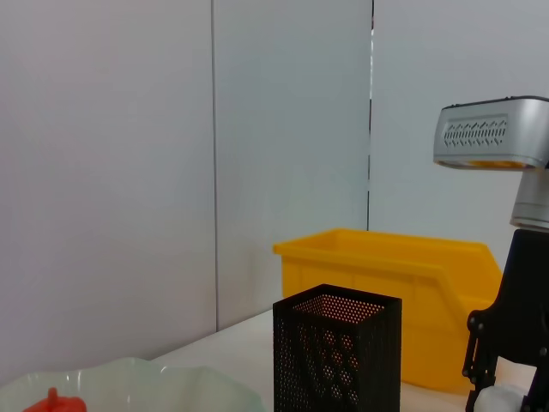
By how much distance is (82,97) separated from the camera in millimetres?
462

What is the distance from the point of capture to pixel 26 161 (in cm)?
42.7

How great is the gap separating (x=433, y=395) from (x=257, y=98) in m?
0.393

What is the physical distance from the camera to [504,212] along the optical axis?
2.756 ft

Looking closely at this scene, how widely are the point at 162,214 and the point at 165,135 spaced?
82 millimetres

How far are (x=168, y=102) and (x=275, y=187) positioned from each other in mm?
219

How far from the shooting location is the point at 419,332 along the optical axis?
0.480 m

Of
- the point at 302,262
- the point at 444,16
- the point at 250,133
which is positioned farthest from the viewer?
the point at 444,16

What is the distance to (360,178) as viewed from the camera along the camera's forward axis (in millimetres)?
921

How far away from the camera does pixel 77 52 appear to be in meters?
0.454

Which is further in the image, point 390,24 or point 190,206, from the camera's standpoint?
point 390,24

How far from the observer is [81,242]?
0.476m

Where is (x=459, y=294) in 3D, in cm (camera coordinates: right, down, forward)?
(20.9, 9.5, 57.7)

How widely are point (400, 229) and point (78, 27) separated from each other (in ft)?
2.148

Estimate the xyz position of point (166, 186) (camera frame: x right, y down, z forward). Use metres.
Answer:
(-0.107, -0.023, 0.550)

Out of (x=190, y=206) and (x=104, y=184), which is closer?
(x=104, y=184)

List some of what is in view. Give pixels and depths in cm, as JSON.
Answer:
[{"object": "trash can", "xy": [403, 284], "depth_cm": 48.0}, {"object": "pen holder", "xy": [336, 355], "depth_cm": 35.6}]

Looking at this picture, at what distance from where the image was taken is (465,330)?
1.482 ft
